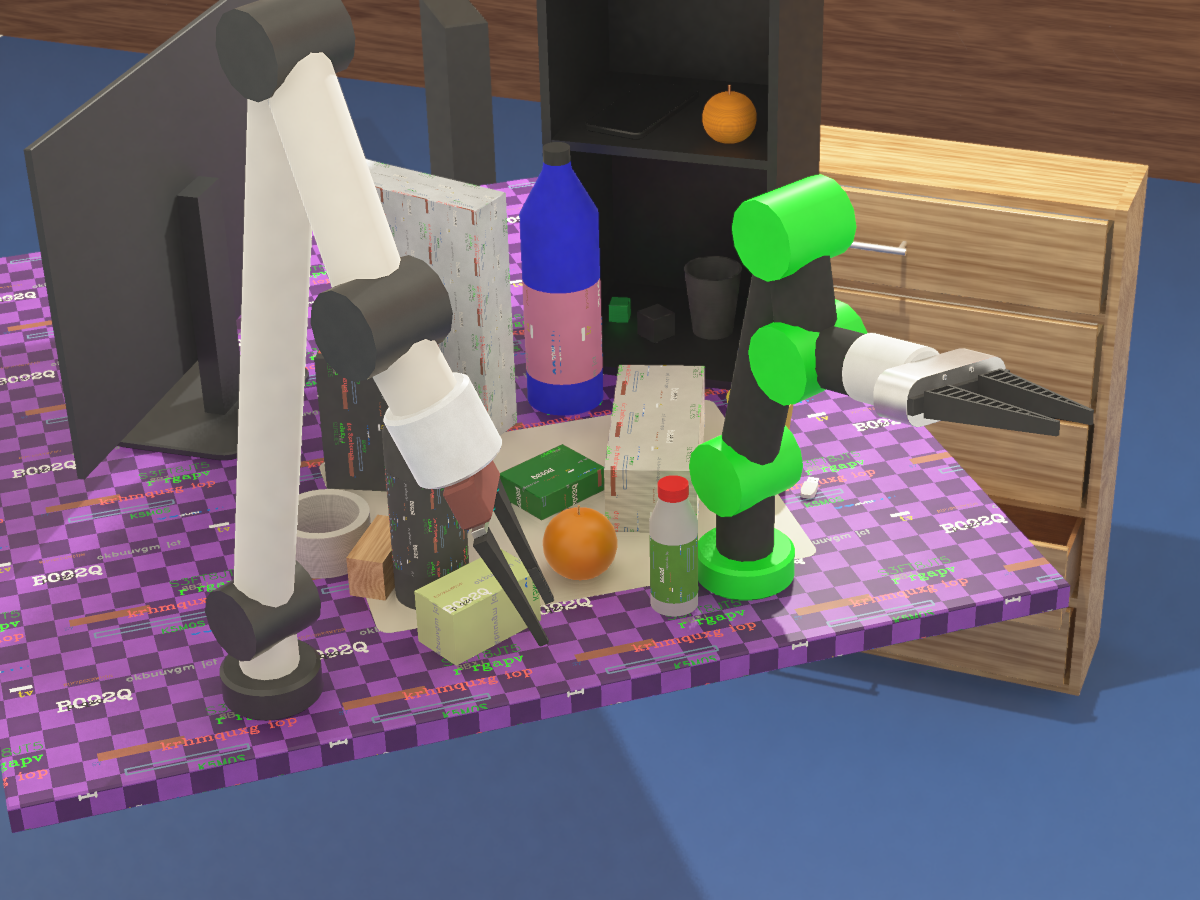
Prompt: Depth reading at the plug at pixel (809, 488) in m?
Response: 2.41 m

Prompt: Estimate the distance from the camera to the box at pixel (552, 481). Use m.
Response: 2.40 m

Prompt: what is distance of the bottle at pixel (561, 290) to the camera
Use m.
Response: 2.50 m

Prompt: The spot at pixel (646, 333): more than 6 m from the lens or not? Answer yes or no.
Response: No

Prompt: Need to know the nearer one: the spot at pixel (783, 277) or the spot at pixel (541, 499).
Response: The spot at pixel (783, 277)

